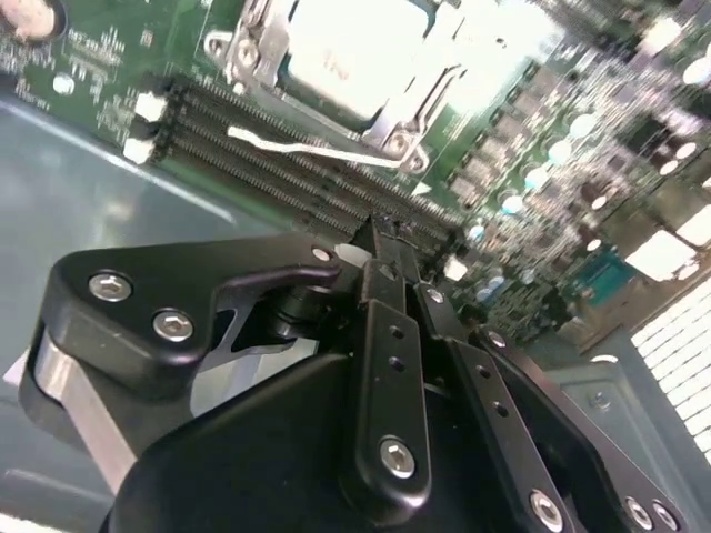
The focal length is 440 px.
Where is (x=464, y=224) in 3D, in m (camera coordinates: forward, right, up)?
(0.208, 0.053, 0.019)

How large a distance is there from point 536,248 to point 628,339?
0.06 m

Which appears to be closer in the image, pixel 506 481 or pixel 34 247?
pixel 506 481

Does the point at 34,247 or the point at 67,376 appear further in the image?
the point at 34,247

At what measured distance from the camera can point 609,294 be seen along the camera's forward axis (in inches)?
8.32

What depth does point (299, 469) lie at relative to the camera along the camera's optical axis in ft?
0.20

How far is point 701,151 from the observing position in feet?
0.59

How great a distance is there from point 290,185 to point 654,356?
171 mm

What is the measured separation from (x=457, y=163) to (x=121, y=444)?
167 millimetres

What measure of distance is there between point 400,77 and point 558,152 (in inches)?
2.80

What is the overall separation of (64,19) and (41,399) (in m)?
0.16

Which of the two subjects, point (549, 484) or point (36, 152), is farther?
point (36, 152)

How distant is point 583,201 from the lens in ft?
0.65

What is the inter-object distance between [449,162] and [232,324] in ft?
0.43

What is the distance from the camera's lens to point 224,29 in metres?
0.17

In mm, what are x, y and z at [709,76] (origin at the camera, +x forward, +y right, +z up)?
(164, 133, 71)

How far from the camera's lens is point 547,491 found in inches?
2.67

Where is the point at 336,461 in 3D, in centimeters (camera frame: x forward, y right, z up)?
(6.5, -0.3, -2.9)

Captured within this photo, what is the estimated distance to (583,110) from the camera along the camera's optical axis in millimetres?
175

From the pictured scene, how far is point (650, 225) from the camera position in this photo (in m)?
0.18

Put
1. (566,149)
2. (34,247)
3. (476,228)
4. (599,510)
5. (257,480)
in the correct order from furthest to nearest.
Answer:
(34,247), (476,228), (566,149), (599,510), (257,480)

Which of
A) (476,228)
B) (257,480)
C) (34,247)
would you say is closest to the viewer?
(257,480)

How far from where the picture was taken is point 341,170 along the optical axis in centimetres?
19.6
